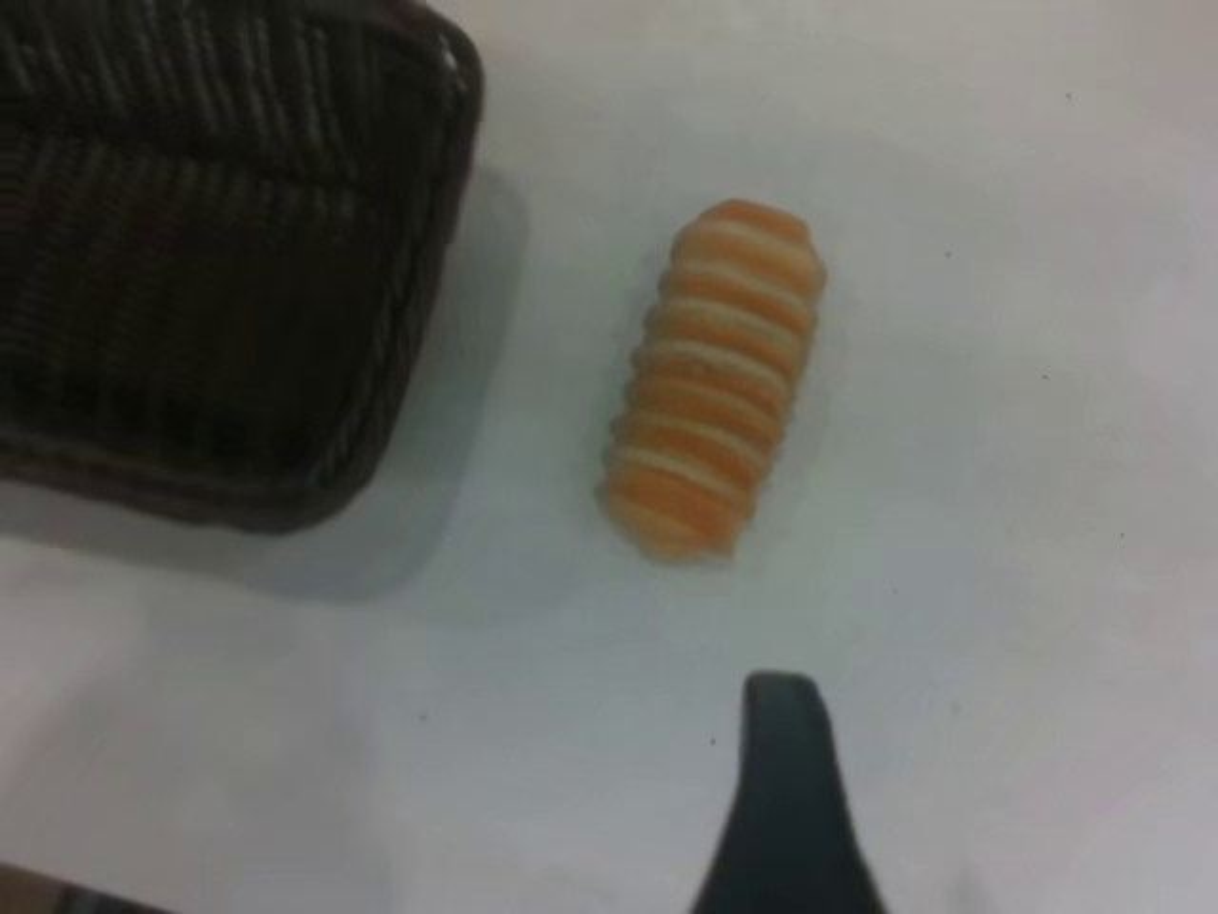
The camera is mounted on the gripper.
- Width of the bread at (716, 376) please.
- About 2.4 in, judging by the image.
